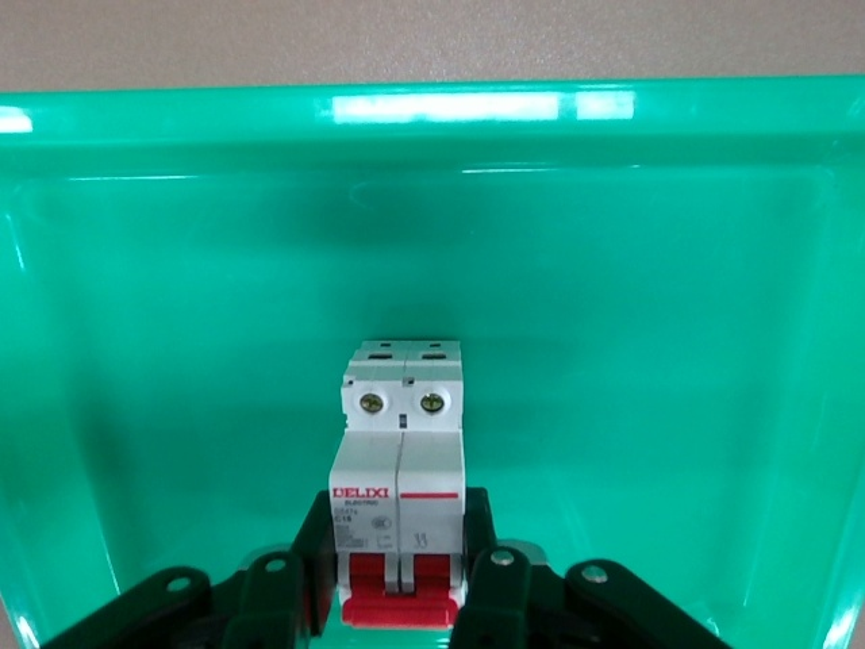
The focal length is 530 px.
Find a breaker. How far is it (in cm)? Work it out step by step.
Position in the image: (398, 473)
Opposite edges: (330, 484), (464, 484)
Size in the image = 464 − 330 = 134 px
Physical size ≈ 3.5 cm
Distance = focal length × physical size / size in the image = 530 × 3.5 / 134 = 13.8 cm
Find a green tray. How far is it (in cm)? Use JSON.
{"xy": [638, 250], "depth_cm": 18.3}
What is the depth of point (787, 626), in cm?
22.6
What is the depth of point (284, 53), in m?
0.16
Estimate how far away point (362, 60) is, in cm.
16.5
